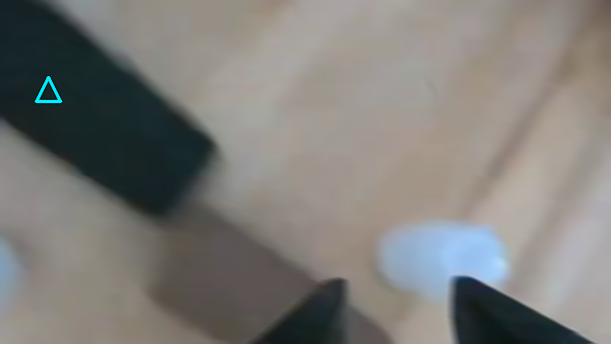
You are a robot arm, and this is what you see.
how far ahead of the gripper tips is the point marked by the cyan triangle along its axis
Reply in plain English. 77 millimeters or so.
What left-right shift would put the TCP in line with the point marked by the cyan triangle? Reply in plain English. 122 millimeters left, approximately.
